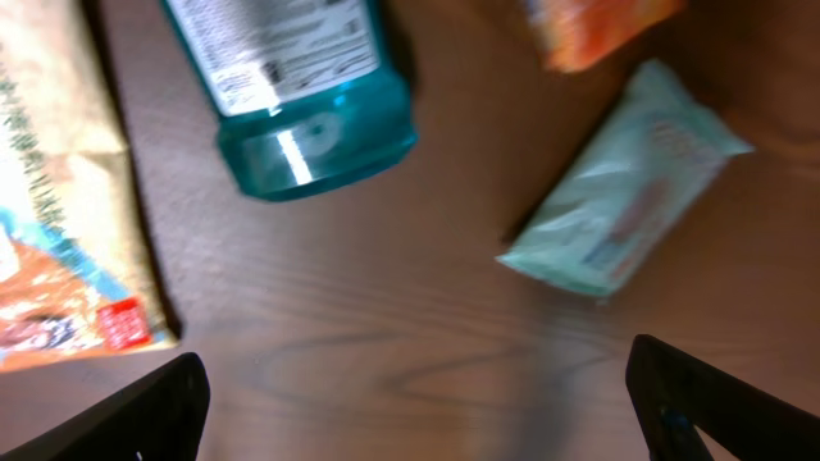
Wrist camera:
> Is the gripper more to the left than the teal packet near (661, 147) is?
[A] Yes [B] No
[A] Yes
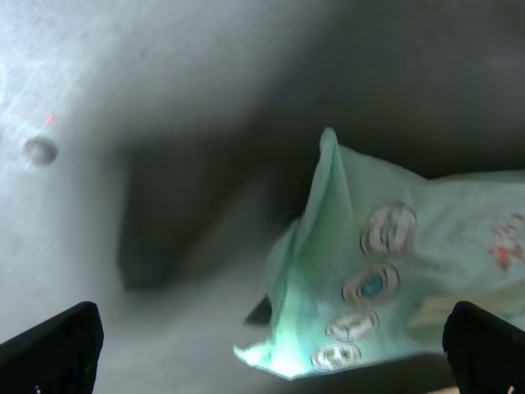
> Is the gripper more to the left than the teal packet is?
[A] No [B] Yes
[B] Yes
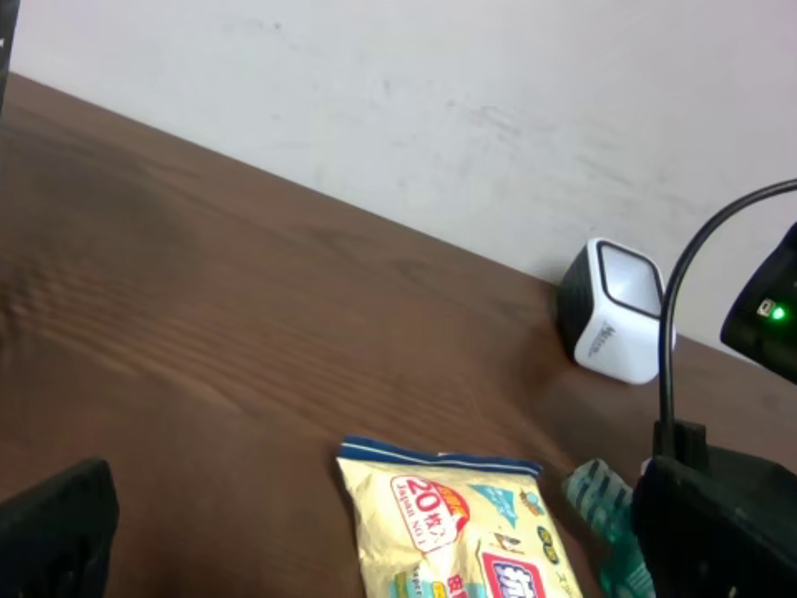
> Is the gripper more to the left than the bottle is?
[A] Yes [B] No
[A] Yes
